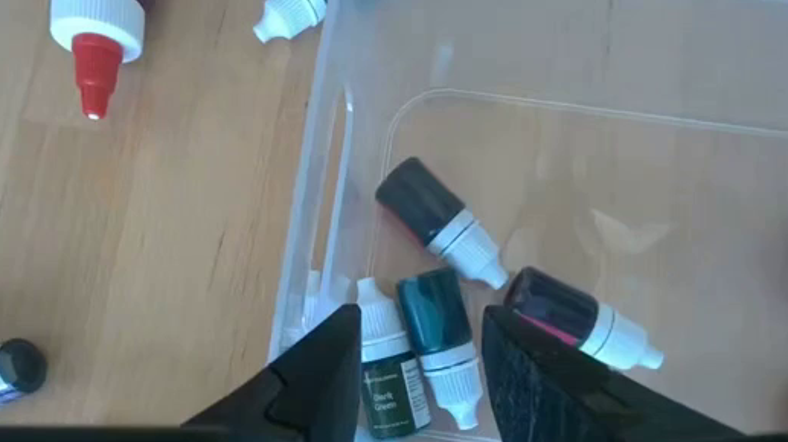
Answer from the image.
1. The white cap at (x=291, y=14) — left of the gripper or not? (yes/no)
Yes
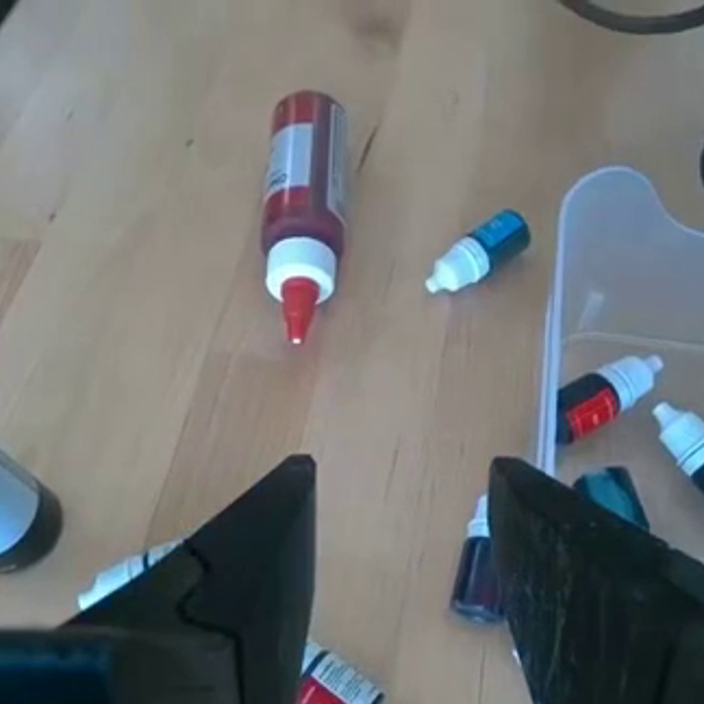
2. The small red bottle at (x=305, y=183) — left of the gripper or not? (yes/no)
Yes
